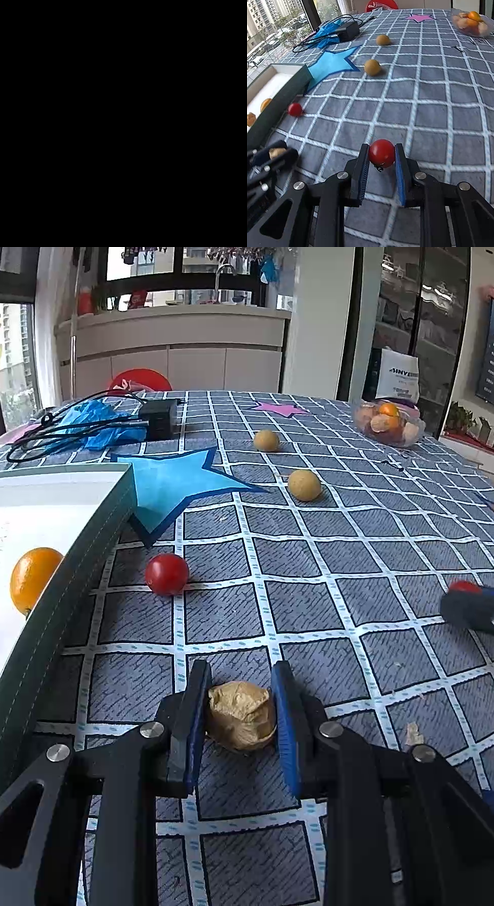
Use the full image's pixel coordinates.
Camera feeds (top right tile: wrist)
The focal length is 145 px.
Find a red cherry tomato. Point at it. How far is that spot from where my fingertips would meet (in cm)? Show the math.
Where the fingertips would meet: at (383, 150), depth ~ 12.9 cm
Red cherry tomato: at (382, 153), depth ~ 10.7 cm
Ahead = object depth - fingertip depth = 10.7 - 12.9 = -2.2 cm
Right of the fingertips ~ -0.1 cm
Down from the fingertips ~ -0.4 cm
Straight-line distance = sqrt(ahead**2 + right**2 + down**2) = sqrt((-2.2)**2 + (-0.1)**2 + (-0.4)**2) = 2.2 cm
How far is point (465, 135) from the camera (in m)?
0.132
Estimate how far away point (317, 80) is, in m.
0.250
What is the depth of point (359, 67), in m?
0.247
